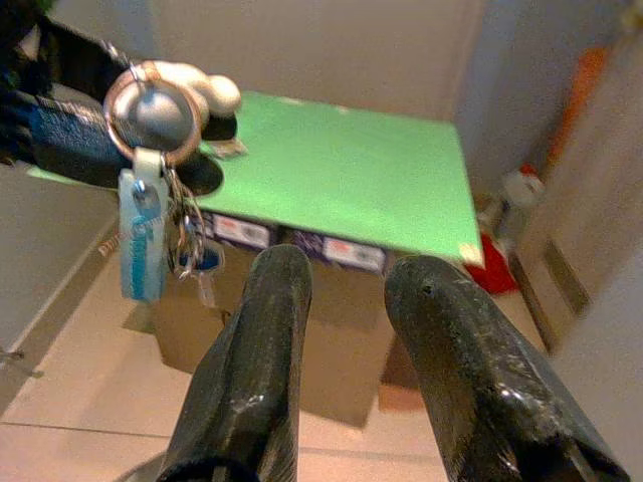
Is the spot at pixel column 331, row 453 at a shallower depth than the spot at pixel column 34, row 305? Answer yes or no. Answer: yes
Which is the far one, the spot at pixel column 85, row 302 or the spot at pixel column 287, row 253? Answer: the spot at pixel column 85, row 302
Between the spot at pixel column 37, row 124 and the spot at pixel column 85, row 302, what's the distance? [m] Answer: about 1.202 metres
Is the spot at pixel column 448, row 303 out past 0.2 metres from the camera? Answer yes or no. Answer: no
